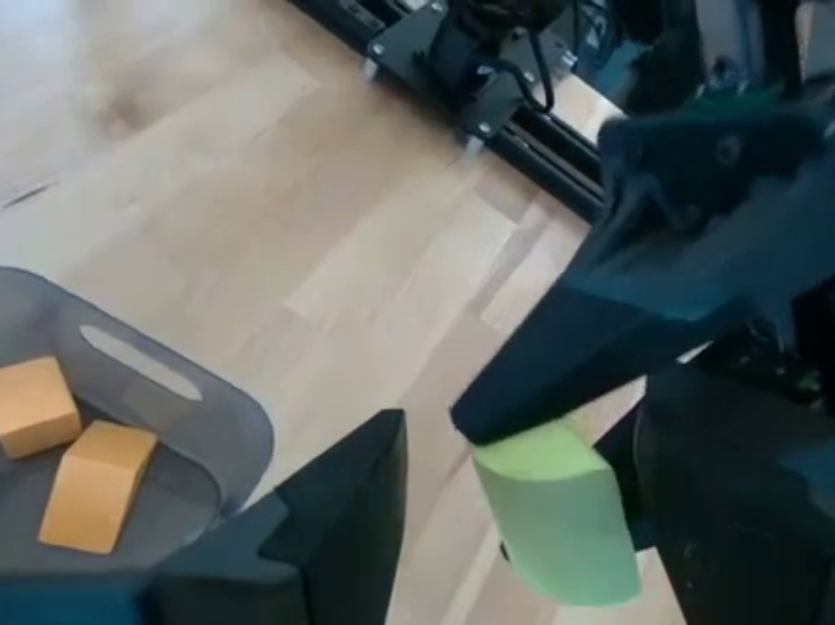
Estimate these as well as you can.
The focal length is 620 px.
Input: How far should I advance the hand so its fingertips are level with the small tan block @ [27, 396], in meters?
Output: Approx. 0.143 m.
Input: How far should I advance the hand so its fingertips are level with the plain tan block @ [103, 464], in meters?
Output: Approx. 0.136 m.
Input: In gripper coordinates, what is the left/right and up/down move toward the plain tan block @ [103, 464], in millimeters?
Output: Go 172 mm left and 89 mm down.
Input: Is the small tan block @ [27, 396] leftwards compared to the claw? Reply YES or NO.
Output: YES.
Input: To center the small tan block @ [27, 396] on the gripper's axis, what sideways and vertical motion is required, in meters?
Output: The gripper should go 0.204 m left and 0.060 m down.
